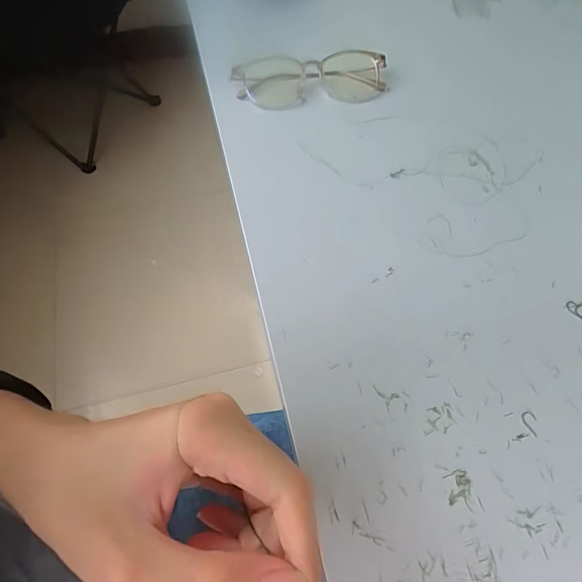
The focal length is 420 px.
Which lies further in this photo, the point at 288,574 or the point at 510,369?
the point at 510,369

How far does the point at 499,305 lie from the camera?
0.262 meters

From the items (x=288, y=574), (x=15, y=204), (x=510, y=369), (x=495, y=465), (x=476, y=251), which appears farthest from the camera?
(x=15, y=204)

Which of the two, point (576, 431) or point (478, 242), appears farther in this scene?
point (478, 242)

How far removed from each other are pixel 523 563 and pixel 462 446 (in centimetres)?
5.4

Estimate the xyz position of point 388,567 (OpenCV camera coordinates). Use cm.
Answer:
(4.5, 12.7, 19.1)

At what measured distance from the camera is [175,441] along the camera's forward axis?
144 mm

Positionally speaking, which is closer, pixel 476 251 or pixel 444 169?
pixel 476 251

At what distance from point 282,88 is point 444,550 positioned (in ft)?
1.159

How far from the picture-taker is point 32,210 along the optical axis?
1503 millimetres

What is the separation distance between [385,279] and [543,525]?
0.496 ft

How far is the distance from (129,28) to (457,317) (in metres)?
1.390

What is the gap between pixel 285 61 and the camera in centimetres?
34.2

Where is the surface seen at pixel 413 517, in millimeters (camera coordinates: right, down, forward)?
(60, 110, 202)

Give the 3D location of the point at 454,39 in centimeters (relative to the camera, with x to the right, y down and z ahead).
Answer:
(17.1, -26.2, 43.5)

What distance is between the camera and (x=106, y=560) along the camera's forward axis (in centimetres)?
13.2

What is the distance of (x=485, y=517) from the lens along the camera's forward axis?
0.664 feet

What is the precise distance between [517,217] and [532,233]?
0.052 ft

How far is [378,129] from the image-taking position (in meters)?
0.432

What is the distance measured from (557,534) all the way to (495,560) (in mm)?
34

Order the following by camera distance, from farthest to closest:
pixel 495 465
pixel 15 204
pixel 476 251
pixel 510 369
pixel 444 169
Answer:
pixel 15 204 > pixel 444 169 > pixel 476 251 > pixel 510 369 > pixel 495 465

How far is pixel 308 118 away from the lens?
370 mm

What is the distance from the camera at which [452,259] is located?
0.280 m
